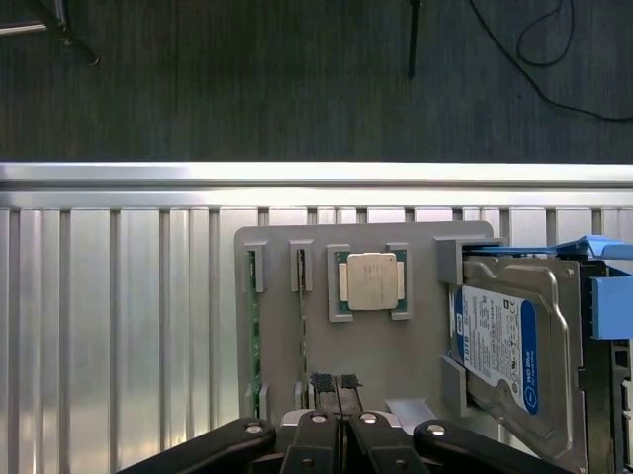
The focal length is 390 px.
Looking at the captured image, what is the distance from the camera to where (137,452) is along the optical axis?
12.13 inches

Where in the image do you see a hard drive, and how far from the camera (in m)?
[498,346], 0.229 m

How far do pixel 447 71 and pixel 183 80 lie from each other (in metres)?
0.798

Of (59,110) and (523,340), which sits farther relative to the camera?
(59,110)

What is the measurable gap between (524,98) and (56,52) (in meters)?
1.414

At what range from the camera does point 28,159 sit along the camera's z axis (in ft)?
3.691

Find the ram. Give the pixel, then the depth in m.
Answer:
(301, 325), 0.303 m

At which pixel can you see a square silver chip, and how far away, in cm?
[370,281], 29.6 cm

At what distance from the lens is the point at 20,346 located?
1.005 ft

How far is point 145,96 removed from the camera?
114.0 centimetres

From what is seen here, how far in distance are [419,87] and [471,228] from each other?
997 millimetres

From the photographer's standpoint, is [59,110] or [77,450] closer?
[77,450]

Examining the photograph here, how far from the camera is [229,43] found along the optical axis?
1155 mm

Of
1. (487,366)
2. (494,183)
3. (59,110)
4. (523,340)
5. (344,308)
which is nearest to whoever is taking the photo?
(523,340)

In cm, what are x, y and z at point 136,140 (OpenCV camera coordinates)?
(-52.4, -29.6, 113.6)

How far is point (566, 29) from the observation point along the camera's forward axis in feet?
3.970

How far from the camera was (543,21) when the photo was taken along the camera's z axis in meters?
1.207

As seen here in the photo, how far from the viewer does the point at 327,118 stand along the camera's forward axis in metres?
1.164

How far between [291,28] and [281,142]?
1.156ft

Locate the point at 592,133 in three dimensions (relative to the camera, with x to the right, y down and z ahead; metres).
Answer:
(0.865, -0.337, 1.201)
